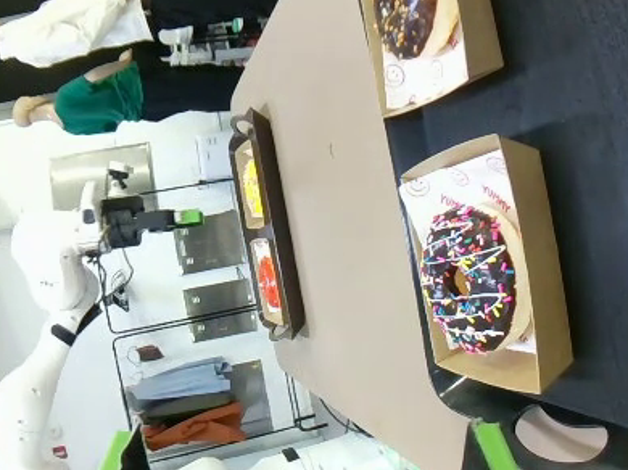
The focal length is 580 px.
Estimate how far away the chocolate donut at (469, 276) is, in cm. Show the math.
Actual span ≈ 8.9 cm
Edges: (468, 208), (468, 351)
Span in the image = 351 - 208 = 143 px
Distance = focal length · actual span / span in the image = 580 · 8.9 / 143 = 36.1 cm
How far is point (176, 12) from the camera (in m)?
2.299
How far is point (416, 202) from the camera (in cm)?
39.6
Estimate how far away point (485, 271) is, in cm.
32.7
